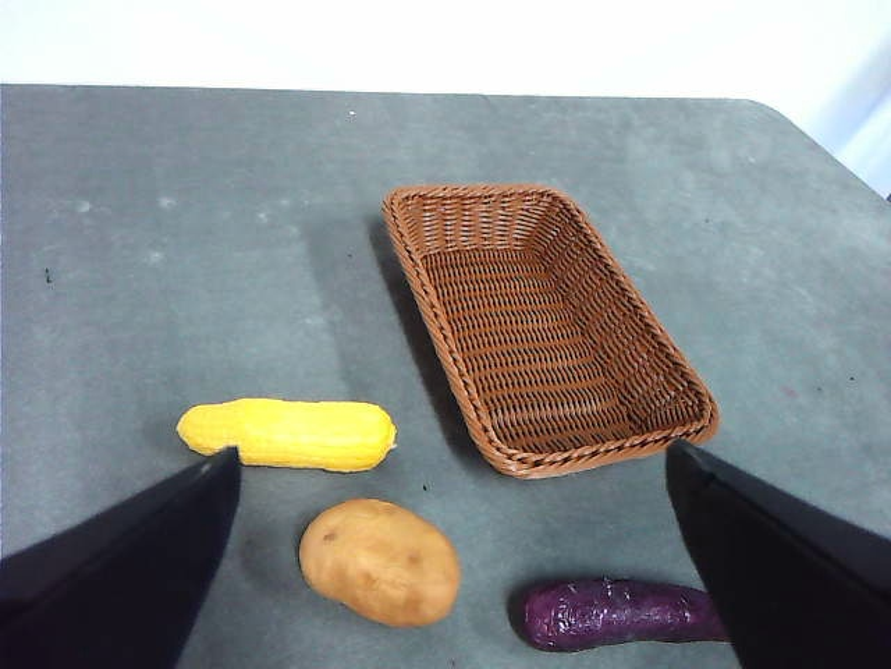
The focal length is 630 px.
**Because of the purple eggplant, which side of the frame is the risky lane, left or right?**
right

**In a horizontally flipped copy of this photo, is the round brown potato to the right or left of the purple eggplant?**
right

